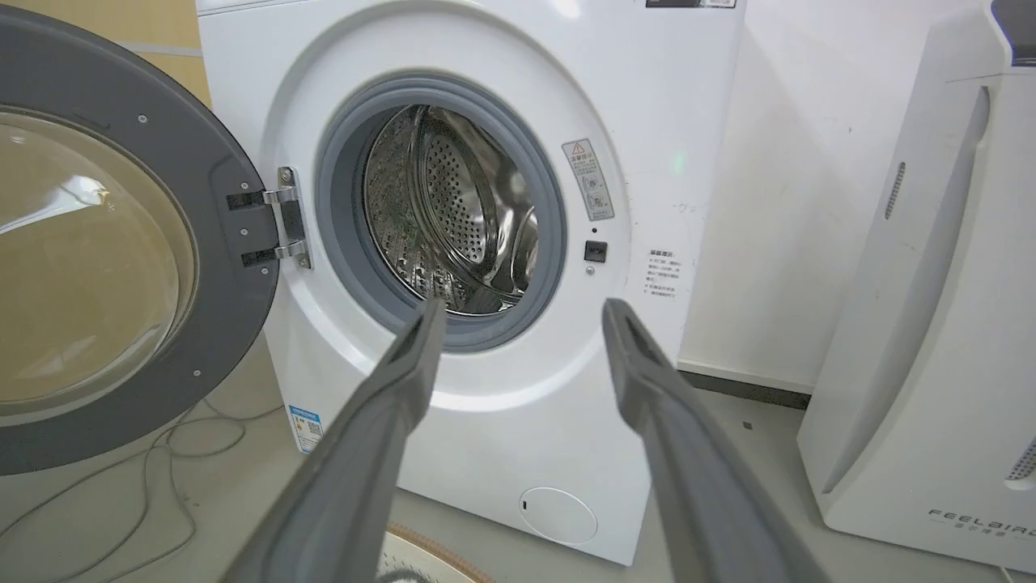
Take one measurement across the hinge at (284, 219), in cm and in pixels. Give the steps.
Actual size ≈ 11.3 cm
Edges: (277, 171), (290, 256)
Size in pixels = √((290 - 277)² + (256 - 171)²) = 86 px
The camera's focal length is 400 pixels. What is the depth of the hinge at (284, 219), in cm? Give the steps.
Distance from the camera = focal length × actual size / size in pixels = 400 × 11.3 / 86 = 52.6 cm
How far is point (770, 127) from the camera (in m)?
0.73
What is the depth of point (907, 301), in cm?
49.1
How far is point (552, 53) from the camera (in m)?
0.35
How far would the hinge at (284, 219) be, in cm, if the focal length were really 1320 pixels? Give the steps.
Distance from the camera = focal length × actual size / size in pixels = 1320 × 11.3 / 86 = 173.4 cm
